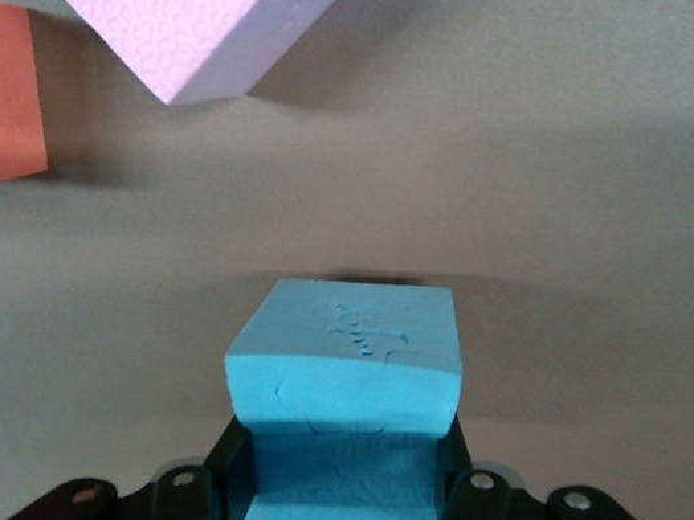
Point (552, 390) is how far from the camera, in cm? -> ~21.2cm
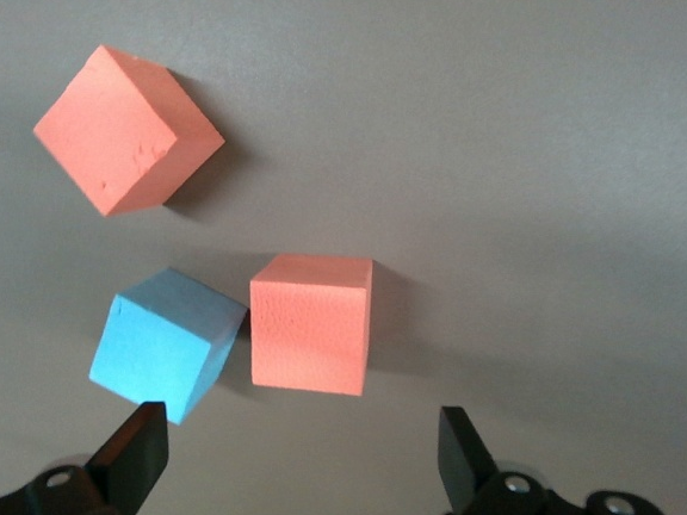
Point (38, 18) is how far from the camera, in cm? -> ~28.1cm
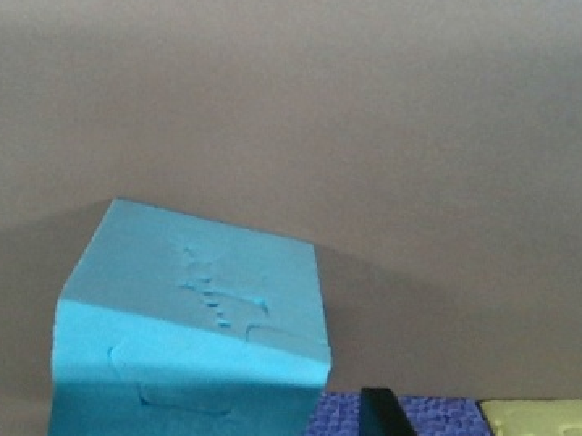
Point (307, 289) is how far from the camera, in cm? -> ~16.5cm
